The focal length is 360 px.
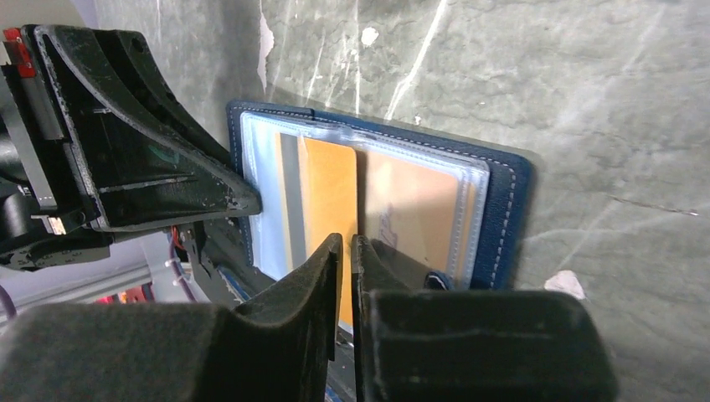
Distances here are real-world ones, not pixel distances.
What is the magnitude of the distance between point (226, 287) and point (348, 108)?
0.787 ft

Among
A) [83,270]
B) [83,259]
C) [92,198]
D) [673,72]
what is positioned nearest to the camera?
[673,72]

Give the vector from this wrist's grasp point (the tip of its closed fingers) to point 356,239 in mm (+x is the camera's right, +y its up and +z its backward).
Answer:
(4, 3, 3)

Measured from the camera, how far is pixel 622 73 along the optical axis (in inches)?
3.17

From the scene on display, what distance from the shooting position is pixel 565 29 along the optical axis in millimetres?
87

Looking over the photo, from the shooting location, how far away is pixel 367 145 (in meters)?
0.141

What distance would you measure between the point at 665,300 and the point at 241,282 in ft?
0.928

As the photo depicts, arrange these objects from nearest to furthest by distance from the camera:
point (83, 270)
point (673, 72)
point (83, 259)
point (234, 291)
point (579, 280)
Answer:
point (673, 72)
point (579, 280)
point (234, 291)
point (83, 259)
point (83, 270)

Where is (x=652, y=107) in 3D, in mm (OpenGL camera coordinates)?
(63, 20, -78)

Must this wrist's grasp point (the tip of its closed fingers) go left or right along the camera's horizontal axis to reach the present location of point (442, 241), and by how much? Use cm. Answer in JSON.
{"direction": "right", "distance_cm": 3.3}

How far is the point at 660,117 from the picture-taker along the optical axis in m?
0.077

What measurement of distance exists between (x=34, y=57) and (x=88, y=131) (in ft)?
0.117

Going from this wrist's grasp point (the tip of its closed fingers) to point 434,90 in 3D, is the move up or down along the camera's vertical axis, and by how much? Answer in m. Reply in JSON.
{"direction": "up", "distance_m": 0.054}

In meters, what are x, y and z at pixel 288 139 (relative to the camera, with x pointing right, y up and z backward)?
(-0.034, 0.028, -0.171)

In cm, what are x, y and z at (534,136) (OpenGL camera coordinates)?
(4.7, 1.7, -9.8)

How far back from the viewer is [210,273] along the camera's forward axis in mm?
356

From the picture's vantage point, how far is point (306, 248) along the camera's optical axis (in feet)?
0.601

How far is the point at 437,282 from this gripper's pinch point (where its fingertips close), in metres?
0.040

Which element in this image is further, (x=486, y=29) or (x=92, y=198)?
(x=92, y=198)

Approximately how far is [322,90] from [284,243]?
0.277ft

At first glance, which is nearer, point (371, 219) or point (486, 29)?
point (486, 29)

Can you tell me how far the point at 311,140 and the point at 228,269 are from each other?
0.209 meters

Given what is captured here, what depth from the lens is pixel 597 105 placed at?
0.281 ft

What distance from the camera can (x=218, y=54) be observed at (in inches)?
9.43

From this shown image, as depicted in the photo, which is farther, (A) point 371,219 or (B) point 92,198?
(B) point 92,198

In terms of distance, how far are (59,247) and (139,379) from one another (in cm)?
37.4

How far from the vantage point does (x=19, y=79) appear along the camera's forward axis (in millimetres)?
164
